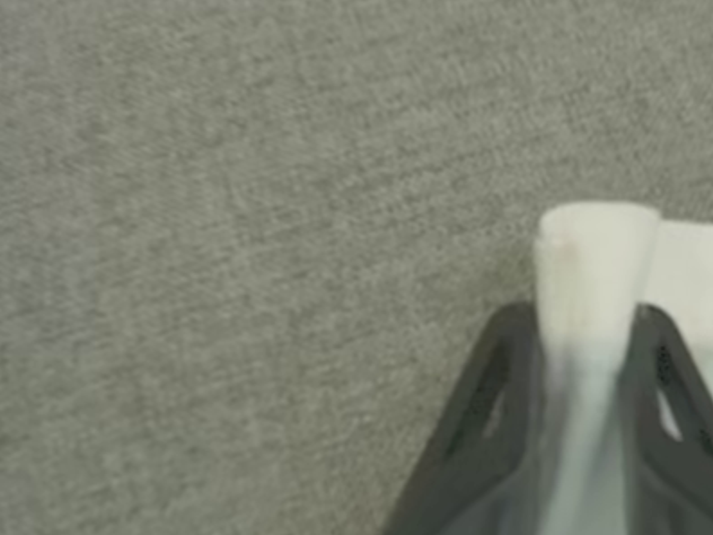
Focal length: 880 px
**How far does the camera sit from the spot at (x=701, y=300), in meters? Answer in JSON.**
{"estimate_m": 0.100}

**How far is the spot at (x=331, y=255) to the spot at (x=189, y=214), in meters? Answer in JSON.**
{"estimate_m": 0.019}

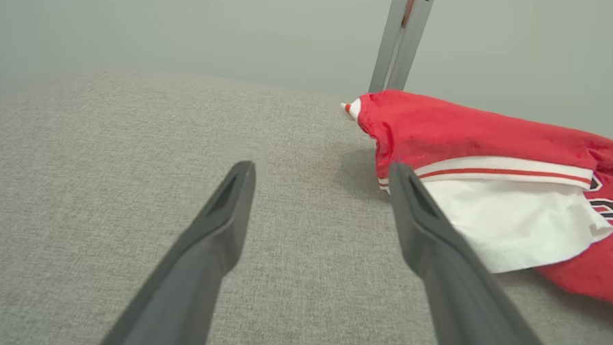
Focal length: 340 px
**How far does the camera sit from the spot at (x=377, y=343), in meters? Answer in JSON.**
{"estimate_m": 0.187}

**How far is the spot at (x=377, y=343) to the spot at (x=378, y=145), in meters? Answer in JSON.**
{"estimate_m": 0.123}

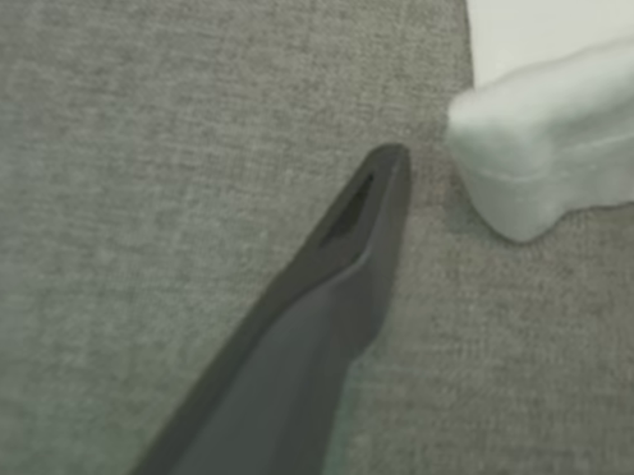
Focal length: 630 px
**How far does the camera sit from the spot at (x=210, y=281), in meters? Answer in JSON.**
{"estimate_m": 0.101}

**How far is the spot at (x=547, y=192) to the spot at (x=552, y=316), in meters? Answer in JSON.**
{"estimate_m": 0.019}

